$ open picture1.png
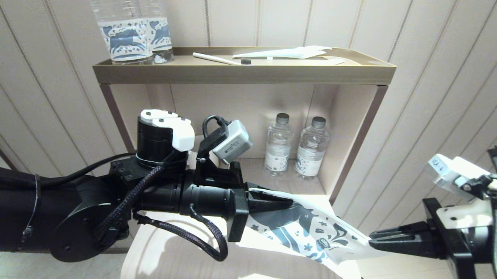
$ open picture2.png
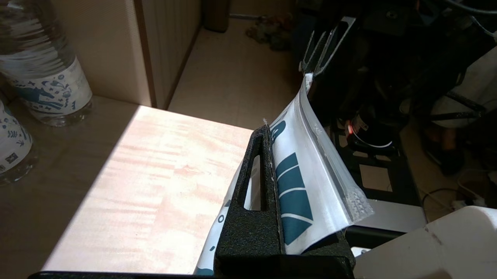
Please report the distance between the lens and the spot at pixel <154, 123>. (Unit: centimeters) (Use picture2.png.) about 34.1 centimetres
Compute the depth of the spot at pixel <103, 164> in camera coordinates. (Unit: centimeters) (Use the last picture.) about 29.1 centimetres
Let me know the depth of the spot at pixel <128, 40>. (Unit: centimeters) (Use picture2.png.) about 27.6 centimetres
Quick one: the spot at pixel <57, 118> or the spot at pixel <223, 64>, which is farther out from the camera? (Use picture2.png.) the spot at pixel <223, 64>
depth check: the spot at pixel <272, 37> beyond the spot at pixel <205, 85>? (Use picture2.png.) yes
